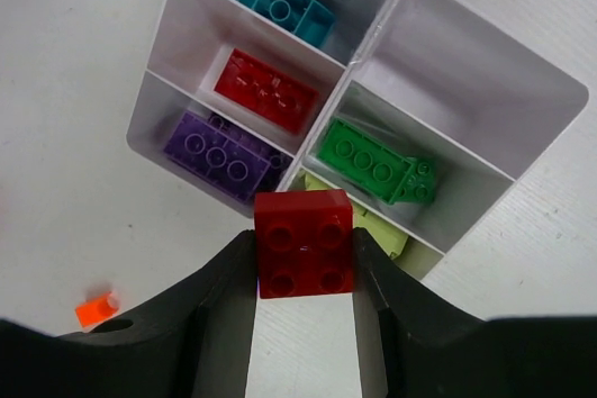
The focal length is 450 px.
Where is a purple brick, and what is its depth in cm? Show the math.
Position in the image: (198, 145)
Endpoints: (174, 132), (257, 183)
Span in the image = sqrt((257 - 174)^2 + (183 - 132)^2) = 97 px
Real span ≈ 6.2 cm
Distance = focal length * real span / span in the image = 450 * 6.2 / 97 = 28.8 cm
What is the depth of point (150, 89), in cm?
24.5
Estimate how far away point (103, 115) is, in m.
0.324
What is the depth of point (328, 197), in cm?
15.1
